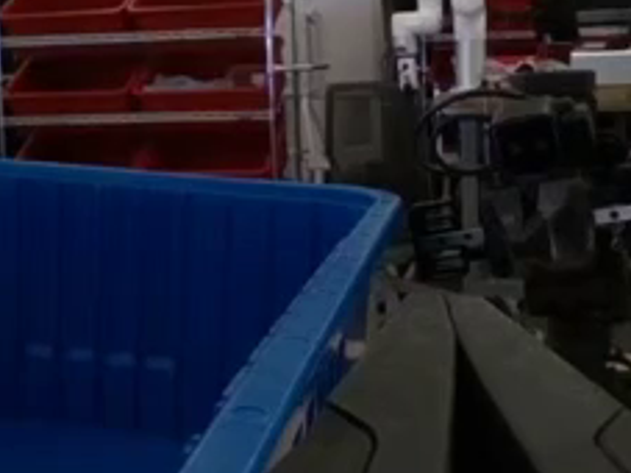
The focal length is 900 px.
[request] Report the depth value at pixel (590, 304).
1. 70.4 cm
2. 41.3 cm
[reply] 1
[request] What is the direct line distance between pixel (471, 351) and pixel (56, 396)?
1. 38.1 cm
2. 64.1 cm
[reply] 2
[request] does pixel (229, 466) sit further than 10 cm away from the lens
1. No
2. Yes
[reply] 2
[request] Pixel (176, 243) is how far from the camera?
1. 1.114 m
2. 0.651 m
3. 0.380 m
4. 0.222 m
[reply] 2
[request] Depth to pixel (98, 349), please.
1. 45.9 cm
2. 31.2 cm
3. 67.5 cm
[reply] 3
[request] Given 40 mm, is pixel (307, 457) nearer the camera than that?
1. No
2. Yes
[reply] 1
